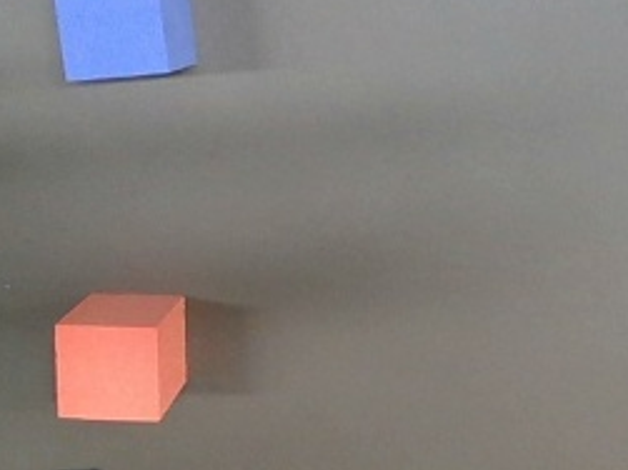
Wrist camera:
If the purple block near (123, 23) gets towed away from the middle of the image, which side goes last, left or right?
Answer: Right
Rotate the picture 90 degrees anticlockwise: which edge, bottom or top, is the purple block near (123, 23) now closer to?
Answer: Bottom
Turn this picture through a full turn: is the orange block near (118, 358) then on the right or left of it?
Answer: Left
